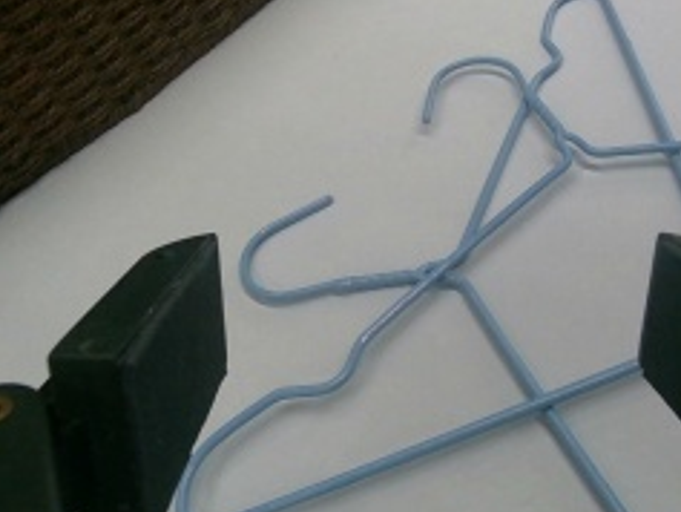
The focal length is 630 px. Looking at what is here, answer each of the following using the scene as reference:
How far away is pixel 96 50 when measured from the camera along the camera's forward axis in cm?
36.3

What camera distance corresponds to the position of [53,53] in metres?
0.347

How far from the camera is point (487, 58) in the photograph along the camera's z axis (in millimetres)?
343

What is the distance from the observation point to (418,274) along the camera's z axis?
0.869ft

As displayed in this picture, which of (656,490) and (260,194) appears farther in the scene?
(260,194)

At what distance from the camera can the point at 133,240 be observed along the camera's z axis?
322 mm

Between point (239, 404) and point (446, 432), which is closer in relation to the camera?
point (446, 432)

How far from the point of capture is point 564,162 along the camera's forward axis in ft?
0.928

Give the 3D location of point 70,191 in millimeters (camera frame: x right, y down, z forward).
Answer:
(-151, -36, 359)

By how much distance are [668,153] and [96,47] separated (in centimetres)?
31.0

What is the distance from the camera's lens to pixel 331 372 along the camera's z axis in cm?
24.8

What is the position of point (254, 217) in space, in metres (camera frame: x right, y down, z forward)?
(-0.042, -0.019, 0.312)

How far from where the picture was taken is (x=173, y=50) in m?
0.398

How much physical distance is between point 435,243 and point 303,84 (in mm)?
150

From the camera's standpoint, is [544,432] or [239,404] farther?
[239,404]

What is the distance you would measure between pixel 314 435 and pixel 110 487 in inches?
6.57

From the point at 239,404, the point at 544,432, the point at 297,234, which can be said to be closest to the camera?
the point at 544,432

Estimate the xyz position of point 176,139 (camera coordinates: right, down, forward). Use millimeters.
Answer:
(-94, -67, 366)

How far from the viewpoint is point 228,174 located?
1.107ft

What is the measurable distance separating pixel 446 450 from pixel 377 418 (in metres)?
0.028

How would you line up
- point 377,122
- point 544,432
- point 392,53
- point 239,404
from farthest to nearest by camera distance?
point 392,53 → point 377,122 → point 239,404 → point 544,432

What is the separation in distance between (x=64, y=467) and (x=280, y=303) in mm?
205

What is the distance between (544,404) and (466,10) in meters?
0.263
